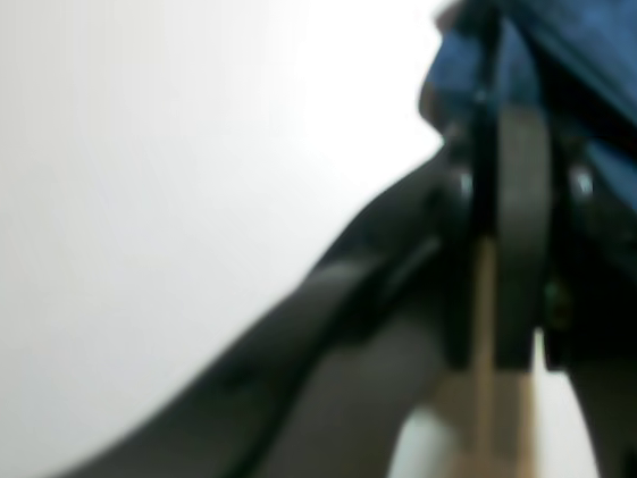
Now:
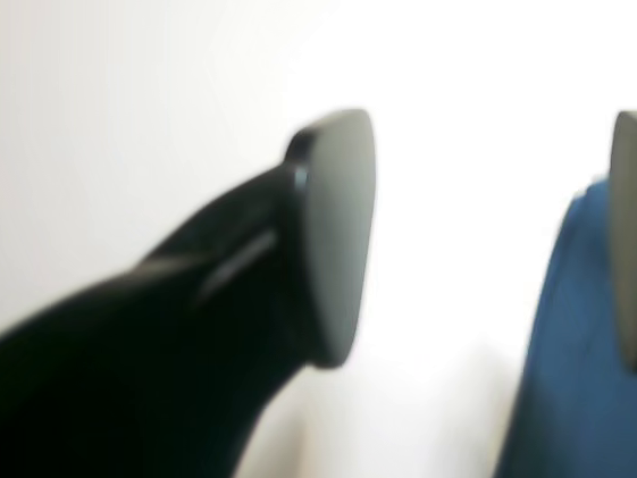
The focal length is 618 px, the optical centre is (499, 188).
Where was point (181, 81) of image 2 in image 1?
out of view
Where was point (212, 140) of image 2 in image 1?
out of view
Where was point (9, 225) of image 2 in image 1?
out of view
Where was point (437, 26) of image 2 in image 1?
out of view
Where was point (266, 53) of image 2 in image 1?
out of view
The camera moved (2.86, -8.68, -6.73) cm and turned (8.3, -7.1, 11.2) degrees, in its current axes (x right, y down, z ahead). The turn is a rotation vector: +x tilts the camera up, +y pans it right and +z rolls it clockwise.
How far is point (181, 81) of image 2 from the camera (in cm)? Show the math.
Match in image 1: out of view, so can't triangulate
Depth ~ 23.1 cm
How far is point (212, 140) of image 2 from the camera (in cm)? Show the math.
Match in image 1: out of view, so can't triangulate
Depth ~ 22.3 cm
